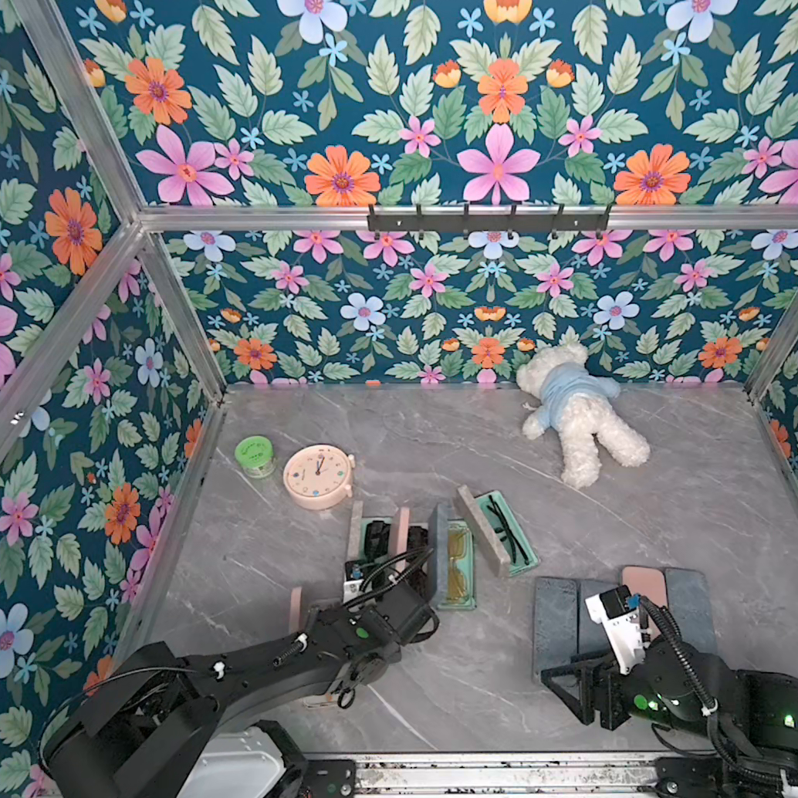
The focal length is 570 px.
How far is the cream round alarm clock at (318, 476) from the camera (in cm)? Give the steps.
Actual size ≈ 13.1 cm
Edges: (318, 443), (318, 510)
Size in pixels = 510 − 443 = 67 px
Depth = focal length × actual size ÷ size in pixels = 570 × 13.1 ÷ 67 = 111.4 cm
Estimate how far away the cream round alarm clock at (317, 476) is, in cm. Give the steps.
Actual size ≈ 13.1 cm
Edges: (282, 476), (352, 476)
Size in pixels = 352 − 282 = 70 px
Depth = focal length × actual size ÷ size in pixels = 570 × 13.1 ÷ 70 = 106.7 cm
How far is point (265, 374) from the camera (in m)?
1.241
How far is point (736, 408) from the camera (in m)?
1.196
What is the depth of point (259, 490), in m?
1.061
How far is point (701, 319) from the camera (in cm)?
113.7
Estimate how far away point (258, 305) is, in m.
1.098
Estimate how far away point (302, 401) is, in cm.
120.7
